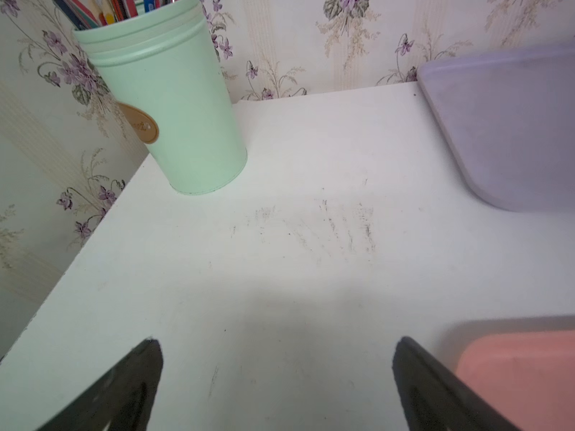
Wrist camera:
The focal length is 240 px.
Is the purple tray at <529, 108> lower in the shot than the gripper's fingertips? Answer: no
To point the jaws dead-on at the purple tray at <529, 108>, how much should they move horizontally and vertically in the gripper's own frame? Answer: 277mm to the right / 64mm up
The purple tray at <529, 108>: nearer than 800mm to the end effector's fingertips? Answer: yes
